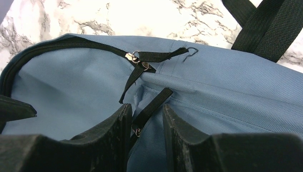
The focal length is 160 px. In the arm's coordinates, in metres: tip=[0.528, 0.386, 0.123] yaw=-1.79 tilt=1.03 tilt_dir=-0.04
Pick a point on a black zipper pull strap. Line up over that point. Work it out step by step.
Black zipper pull strap: pixel (154, 103)
Where the gripper would land: (148, 106)
Error right in the image ~ 0.005 m
Error up in the image ~ 0.003 m
Image right, in the arm's axes = (cos(yaw), sin(yaw)) = (cos(-1.79), sin(-1.79)) = (-0.217, -0.976)
Image up, in the arm's axes = (-sin(yaw), cos(yaw)) = (0.976, -0.217)
Move = error right * image right + error up * image up = 0.005 * (-0.217, -0.976) + 0.003 * (0.976, -0.217) = (0.002, -0.006) m
Goal = tip + move = (0.528, 0.386) + (0.002, -0.006) = (0.530, 0.380) m
Length of the move = sqrt(0.002**2 + (-0.006)**2) = 0.006 m
Lined up before moving (within 0.02 m)? 0.006 < 0.02, so yes
